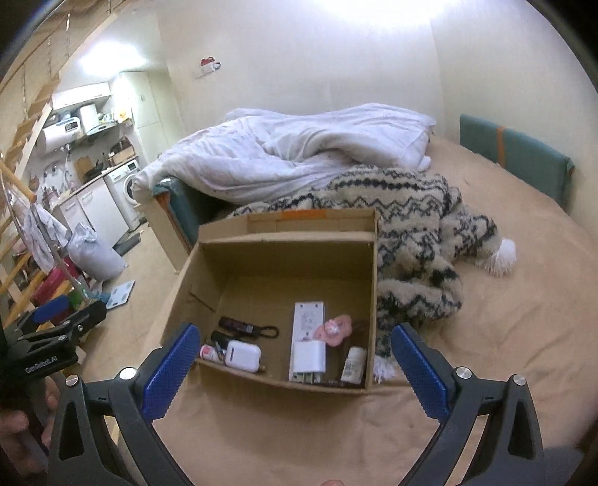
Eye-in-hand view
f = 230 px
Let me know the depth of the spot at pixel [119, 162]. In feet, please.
7.0
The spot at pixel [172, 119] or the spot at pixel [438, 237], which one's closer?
spot at pixel [438, 237]
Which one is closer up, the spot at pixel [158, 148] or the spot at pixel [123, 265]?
spot at pixel [123, 265]
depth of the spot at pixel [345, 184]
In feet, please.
1.7
